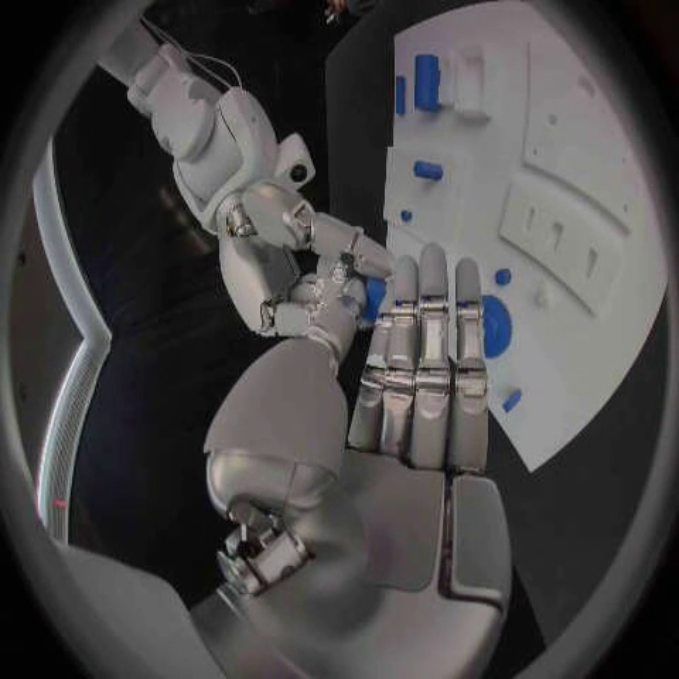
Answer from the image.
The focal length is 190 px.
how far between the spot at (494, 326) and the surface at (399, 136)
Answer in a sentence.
They're about 27 centimeters apart.
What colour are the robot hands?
Silver-grey
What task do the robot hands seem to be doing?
Handling or assembling small blue parts
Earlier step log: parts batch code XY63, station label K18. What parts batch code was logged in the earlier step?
The parts batch code was XY63.
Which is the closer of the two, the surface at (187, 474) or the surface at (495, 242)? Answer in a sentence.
The closer one is the surface at (495, 242).
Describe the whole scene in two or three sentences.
Two metallic robot hands with jointed fingers are close together beside a white, curved-edged work surface. Several blue parts, including cylinders and a round piece, are spread over the surface along with white plates and holders. The surroundings are mostly dark, with a bright strip at the left.
